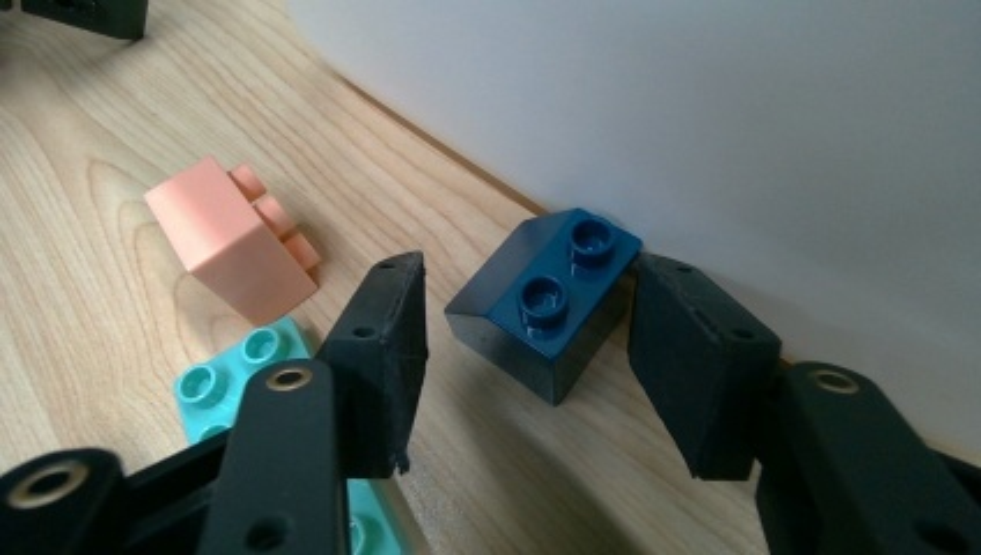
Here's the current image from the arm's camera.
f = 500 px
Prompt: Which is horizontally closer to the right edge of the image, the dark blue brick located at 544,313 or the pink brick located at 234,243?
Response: the dark blue brick

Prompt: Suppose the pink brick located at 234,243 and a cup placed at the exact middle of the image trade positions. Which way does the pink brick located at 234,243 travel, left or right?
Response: right

